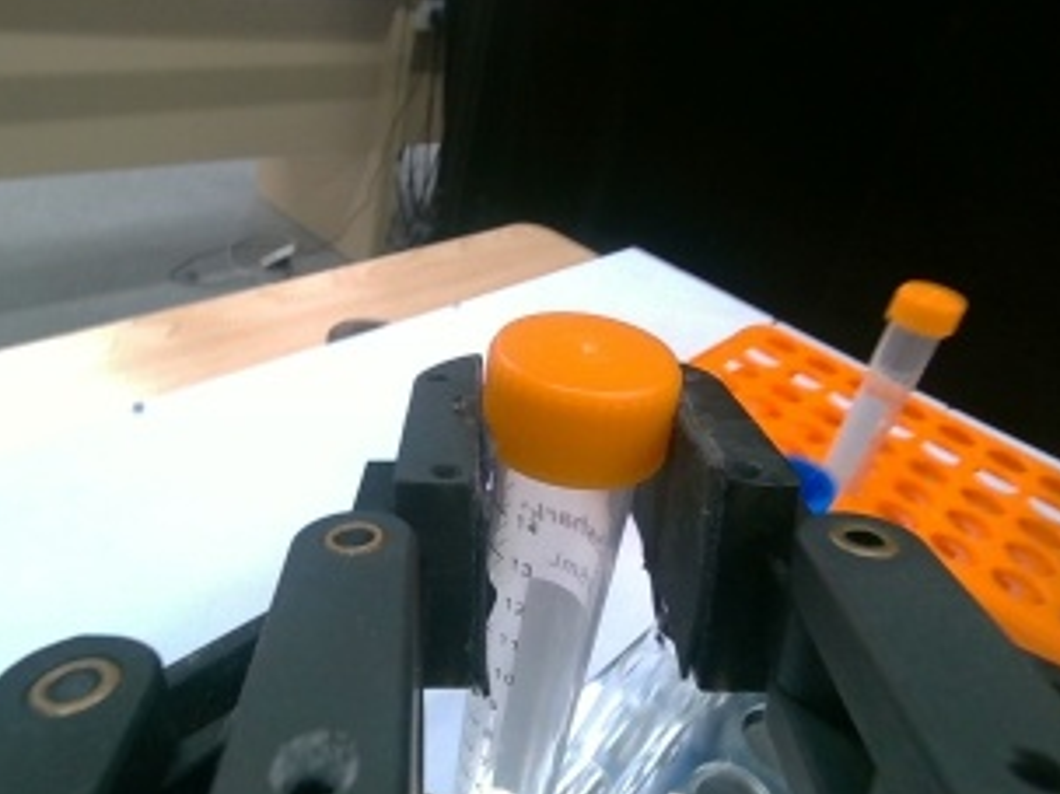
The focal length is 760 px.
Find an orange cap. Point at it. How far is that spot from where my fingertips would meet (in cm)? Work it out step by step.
Where the fingertips would meet: pixel (549, 426), depth ≈ 11.2 cm
Orange cap: pixel (928, 306), depth ≈ 25.3 cm
Ahead = object depth - fingertip depth = 25.3 - 11.2 = 14.1 cm
Right of the fingertips ≈ 14.0 cm
Down from the fingertips ≈ -3.8 cm
Total distance = sqrt(ahead^2 + right^2 + down^2) = sqrt(14.1^2 + 14.0^2 + (-3.8)^2) = 20.2 cm
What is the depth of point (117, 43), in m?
1.349
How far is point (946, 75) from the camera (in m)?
0.940
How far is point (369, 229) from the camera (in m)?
1.872
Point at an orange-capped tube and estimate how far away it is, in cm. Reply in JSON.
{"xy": [561, 536], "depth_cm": 9.3}
